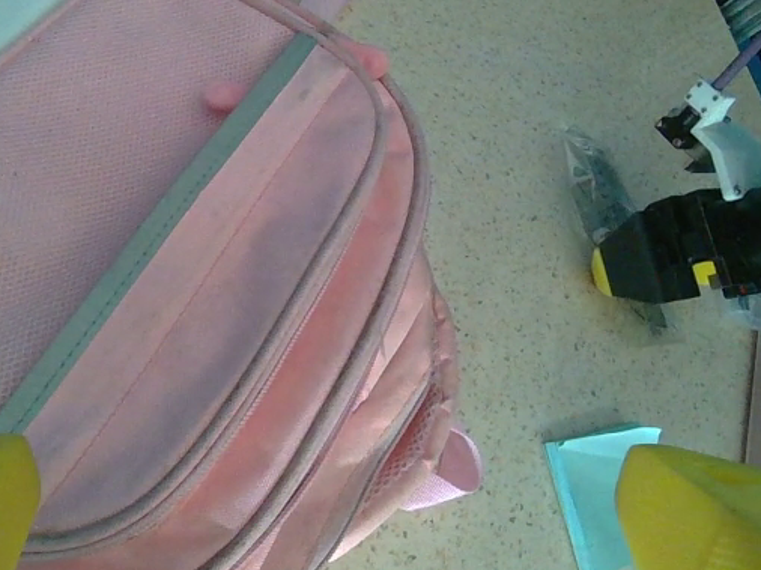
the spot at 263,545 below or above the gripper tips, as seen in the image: Below.
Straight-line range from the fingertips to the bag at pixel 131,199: 14 cm.
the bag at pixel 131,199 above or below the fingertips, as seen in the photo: Above.
